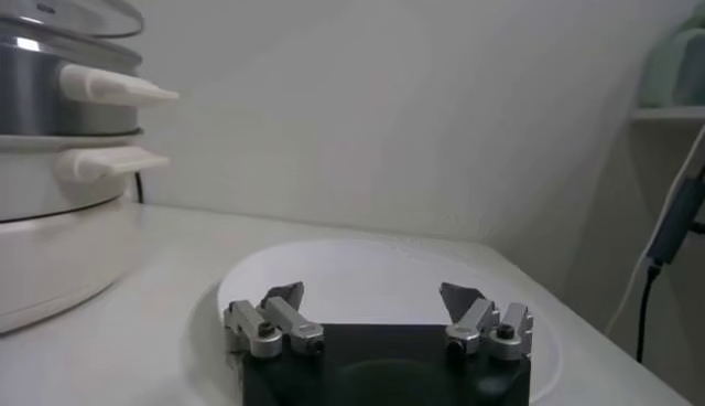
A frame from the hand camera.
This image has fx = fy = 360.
the spot at pixel (195, 111) range from camera - 60.1 cm
measured depth of the spot at pixel (132, 346) - 27.6 cm
the spot at pixel (181, 279)-to-spot at pixel (678, 300) depth gap - 32.5 cm
depth reading for the spot at pixel (459, 137) - 64.8 cm
depth to the spot at pixel (657, 32) - 62.8 cm
sensor-to-spot at pixel (620, 56) distance - 63.3 cm
